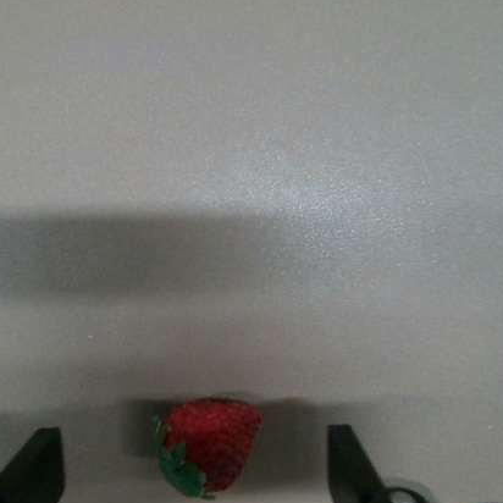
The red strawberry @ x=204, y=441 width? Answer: About 3.1cm, judging by the image.
